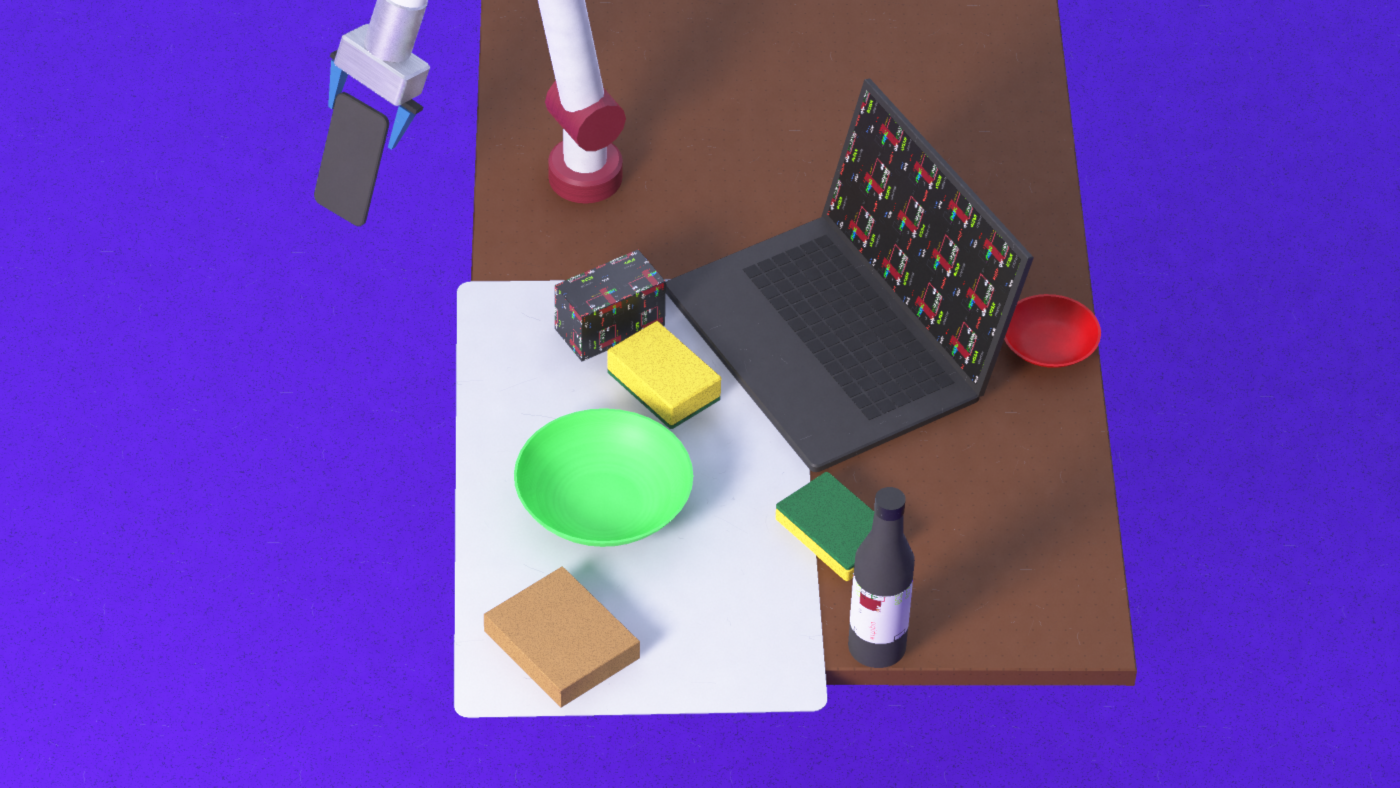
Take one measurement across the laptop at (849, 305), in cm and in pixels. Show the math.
Actual size ≈ 33.0 cm
Endpoints: (750, 396), (973, 192)
Apparent size = √((973 − 750)² + (396 − 192)²) = 302 px
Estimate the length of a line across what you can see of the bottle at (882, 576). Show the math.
Actual size ≈ 5.8 cm
Endpoints: (854, 574), (912, 580)
Apparent size = √((912 − 854)² + (580 − 574)²) = 58 px
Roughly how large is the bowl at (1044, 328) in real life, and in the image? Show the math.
Actual size ≈ 9.9 cm
Endpoints: (1012, 317), (1096, 346)
Apparent size = √((1096 − 1012)² + (346 − 317)²) = 89 px
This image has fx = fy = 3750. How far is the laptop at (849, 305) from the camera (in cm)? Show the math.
Depth = focal length × actual size ÷ apparent size = 3750 × 33.0 ÷ 302 = 409.8 cm
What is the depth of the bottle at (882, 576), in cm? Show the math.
Depth = focal length × actual size ÷ apparent size = 3750 × 5.8 ÷ 58 = 375.0 cm
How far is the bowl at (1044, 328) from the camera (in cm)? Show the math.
Depth = focal length × actual size ÷ apparent size = 3750 × 9.9 ÷ 89 = 417.1 cm
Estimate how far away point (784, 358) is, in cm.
412.5
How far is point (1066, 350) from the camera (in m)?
4.16
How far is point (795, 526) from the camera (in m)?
3.95
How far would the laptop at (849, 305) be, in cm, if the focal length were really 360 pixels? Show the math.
Depth = focal length × actual size ÷ apparent size = 360 × 33.0 ÷ 302 = 39.3 cm
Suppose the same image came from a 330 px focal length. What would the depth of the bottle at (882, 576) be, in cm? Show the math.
Depth = focal length × actual size ÷ apparent size = 330 × 5.8 ÷ 58 = 33.0 cm
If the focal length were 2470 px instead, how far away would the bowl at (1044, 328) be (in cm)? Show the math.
Depth = focal length × actual size ÷ apparent size = 2470 × 9.9 ÷ 89 = 274.8 cm
